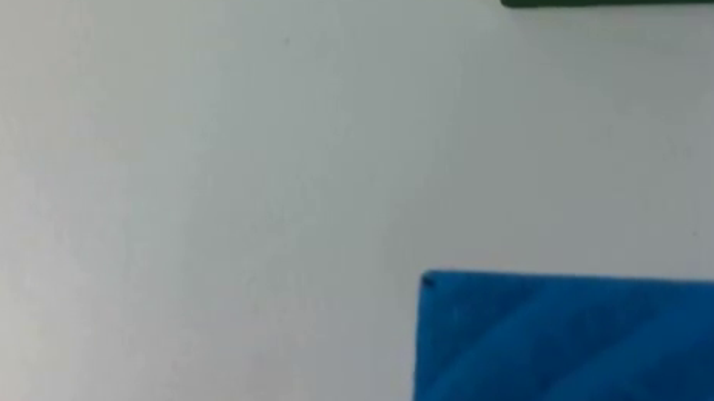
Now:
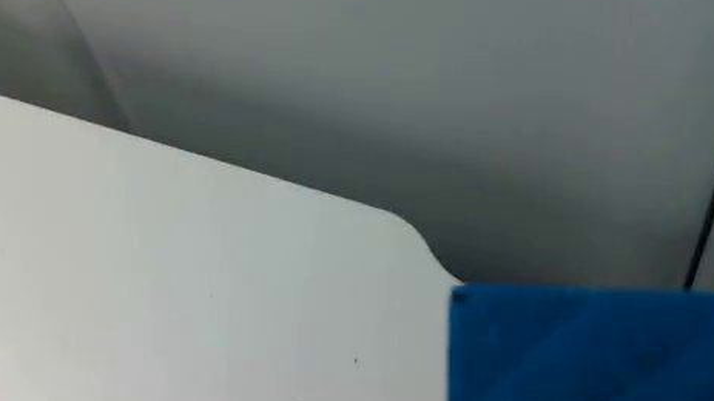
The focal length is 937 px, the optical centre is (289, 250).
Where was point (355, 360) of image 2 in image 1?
out of view
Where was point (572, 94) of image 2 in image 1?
out of view
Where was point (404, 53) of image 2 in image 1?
out of view
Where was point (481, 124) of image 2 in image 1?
out of view
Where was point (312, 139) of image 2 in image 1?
out of view
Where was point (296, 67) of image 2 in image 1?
out of view
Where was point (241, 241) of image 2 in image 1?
out of view
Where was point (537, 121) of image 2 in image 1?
out of view
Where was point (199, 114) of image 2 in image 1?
out of view
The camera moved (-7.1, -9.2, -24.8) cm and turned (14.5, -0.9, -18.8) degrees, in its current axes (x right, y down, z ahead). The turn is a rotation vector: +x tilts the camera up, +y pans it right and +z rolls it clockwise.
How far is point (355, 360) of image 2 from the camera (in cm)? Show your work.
In image 1: out of view, so can't triangulate
Depth ≈ 50.0 cm
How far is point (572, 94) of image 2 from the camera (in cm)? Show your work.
In image 1: out of view, so can't triangulate
Depth ≈ 45.6 cm
